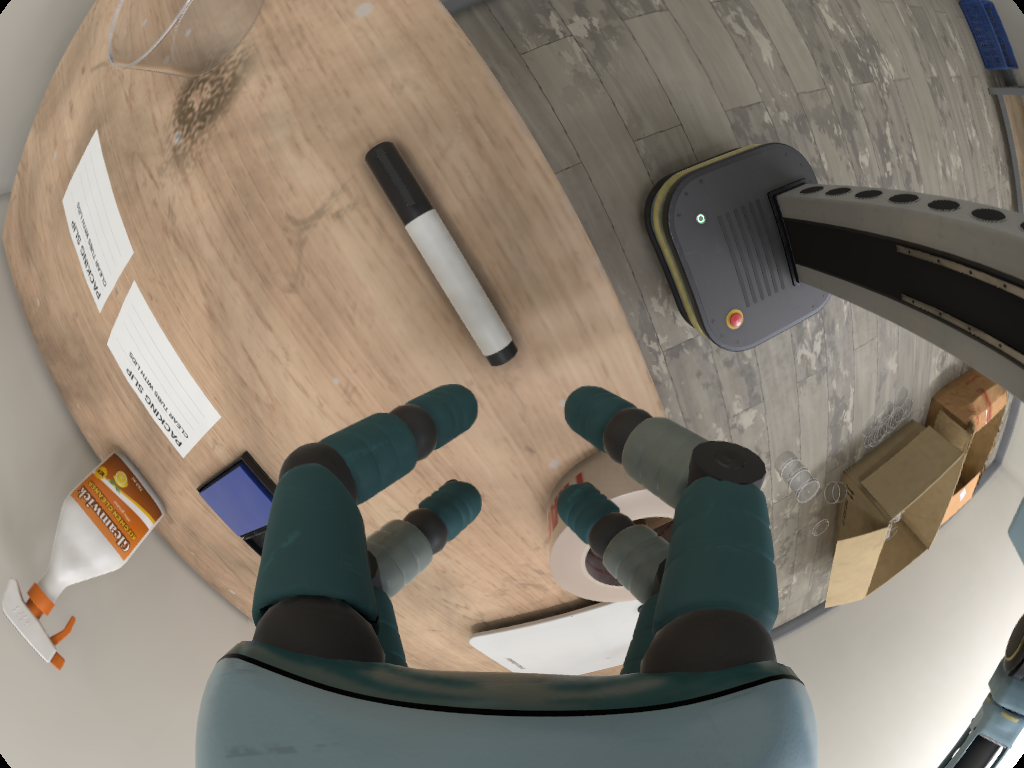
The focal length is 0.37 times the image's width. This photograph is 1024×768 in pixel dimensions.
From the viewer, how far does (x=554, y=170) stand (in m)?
0.85

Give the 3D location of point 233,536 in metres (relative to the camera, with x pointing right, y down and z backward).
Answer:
(-0.314, 0.172, -0.325)

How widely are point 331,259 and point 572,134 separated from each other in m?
0.86

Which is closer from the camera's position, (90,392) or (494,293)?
(494,293)

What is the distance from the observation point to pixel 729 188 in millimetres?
631

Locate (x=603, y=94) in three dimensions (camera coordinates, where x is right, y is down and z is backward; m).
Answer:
(0.233, -0.736, -0.753)

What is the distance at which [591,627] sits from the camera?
327 millimetres

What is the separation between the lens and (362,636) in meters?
0.04

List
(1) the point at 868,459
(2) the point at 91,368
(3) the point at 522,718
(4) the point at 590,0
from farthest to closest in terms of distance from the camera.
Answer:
(1) the point at 868,459, (4) the point at 590,0, (2) the point at 91,368, (3) the point at 522,718

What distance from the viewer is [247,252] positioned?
195 mm

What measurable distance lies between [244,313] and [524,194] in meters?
0.20

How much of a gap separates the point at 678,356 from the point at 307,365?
3.439 feet

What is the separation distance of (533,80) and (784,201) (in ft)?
2.17

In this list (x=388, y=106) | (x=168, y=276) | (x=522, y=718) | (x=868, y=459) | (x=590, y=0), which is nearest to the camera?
(x=522, y=718)

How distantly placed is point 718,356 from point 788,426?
47.8cm

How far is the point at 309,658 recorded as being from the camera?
0.03 meters

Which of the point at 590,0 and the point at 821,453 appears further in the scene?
the point at 821,453

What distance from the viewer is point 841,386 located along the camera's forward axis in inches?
42.40

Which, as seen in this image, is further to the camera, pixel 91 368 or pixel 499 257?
pixel 91 368

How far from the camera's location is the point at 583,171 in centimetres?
85.1

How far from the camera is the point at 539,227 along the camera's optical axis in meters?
0.19

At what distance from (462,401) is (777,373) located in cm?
132.3

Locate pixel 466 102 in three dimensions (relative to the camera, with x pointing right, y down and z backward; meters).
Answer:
(-0.024, -0.146, -0.159)
